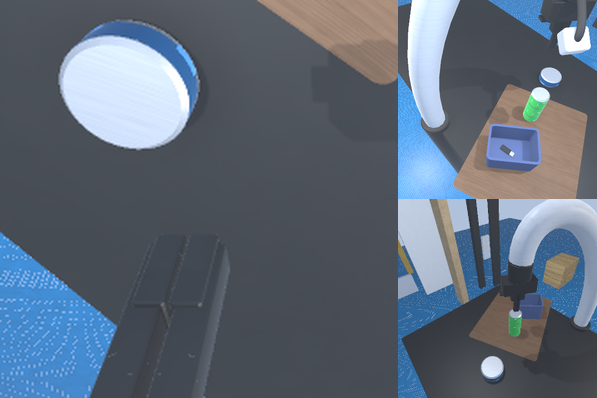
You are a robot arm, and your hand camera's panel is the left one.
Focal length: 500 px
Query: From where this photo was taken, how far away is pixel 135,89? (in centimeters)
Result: 33.7 cm
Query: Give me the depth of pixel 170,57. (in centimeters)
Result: 32.6 cm
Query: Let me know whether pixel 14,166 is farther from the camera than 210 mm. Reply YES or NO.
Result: YES
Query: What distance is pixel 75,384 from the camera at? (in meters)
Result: 2.538 m
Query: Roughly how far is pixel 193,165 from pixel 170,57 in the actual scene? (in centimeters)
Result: 10.9 cm
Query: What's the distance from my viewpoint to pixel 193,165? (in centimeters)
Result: 41.4 cm
